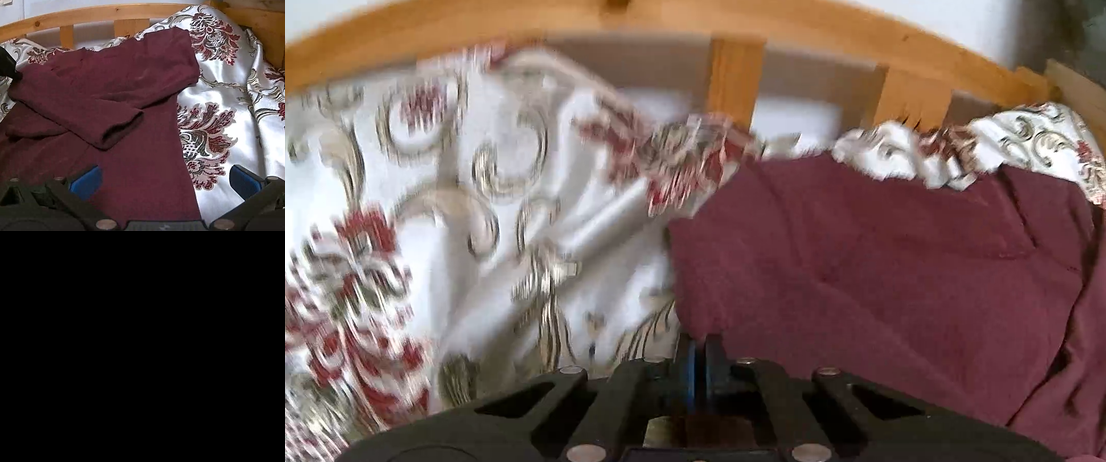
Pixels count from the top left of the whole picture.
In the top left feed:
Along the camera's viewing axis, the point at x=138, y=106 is 13.1 inches out.
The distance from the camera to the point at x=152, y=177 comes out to 8.2 inches.
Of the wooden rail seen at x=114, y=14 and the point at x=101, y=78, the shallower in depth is the point at x=101, y=78.
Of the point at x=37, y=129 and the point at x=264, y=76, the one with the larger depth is the point at x=264, y=76.
